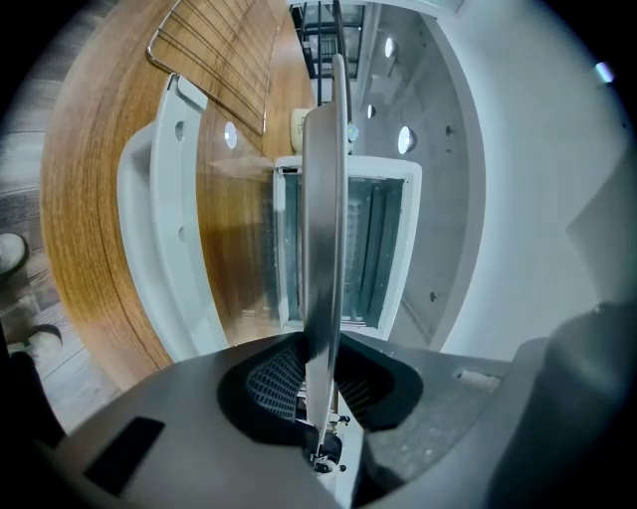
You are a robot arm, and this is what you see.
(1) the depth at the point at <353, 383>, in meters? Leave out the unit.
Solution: 0.069
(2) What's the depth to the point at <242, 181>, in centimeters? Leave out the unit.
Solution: 18.6
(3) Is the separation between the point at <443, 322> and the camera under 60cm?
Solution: no
